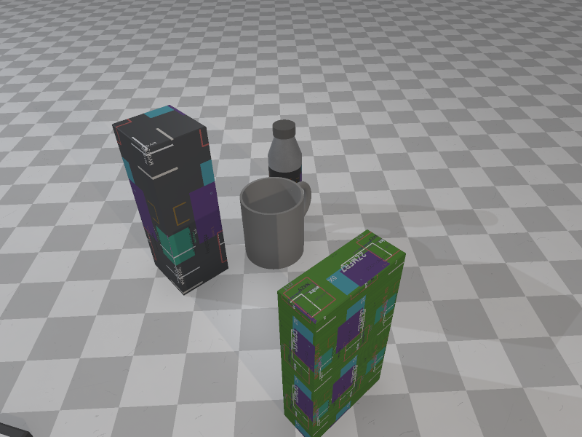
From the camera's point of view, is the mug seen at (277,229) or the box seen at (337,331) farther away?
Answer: mug
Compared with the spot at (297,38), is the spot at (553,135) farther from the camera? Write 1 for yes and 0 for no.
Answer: 0
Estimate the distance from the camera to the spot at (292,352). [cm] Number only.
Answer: 31.9
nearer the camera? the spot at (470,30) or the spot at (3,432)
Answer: spot at (3,432)
